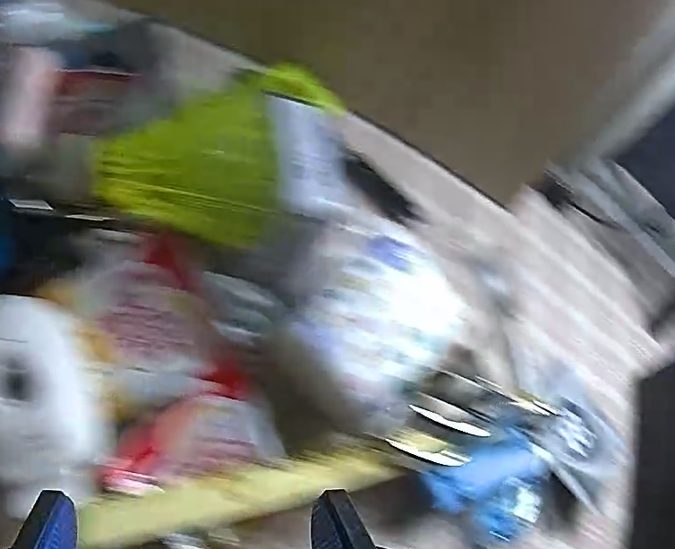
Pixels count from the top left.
what depth is pixel (389, 28) at
(in cm) The depth of pixel (389, 28) is 30.2 cm.
Pixel (183, 203) or pixel (532, 133): which one is farther away from the camera? Of pixel (183, 203) and pixel (532, 133), the one with the larger depth is pixel (532, 133).
What's farther from the viewpoint: pixel (118, 218) or pixel (278, 37)? Looking at pixel (118, 218) and pixel (278, 37), the one further back is pixel (278, 37).
i need the depth for pixel (138, 153)
(in cm) The camera sees pixel (138, 153) at a depth of 17.6 cm.
Please verify whether the lens is less than 10 cm from pixel (274, 237). nope
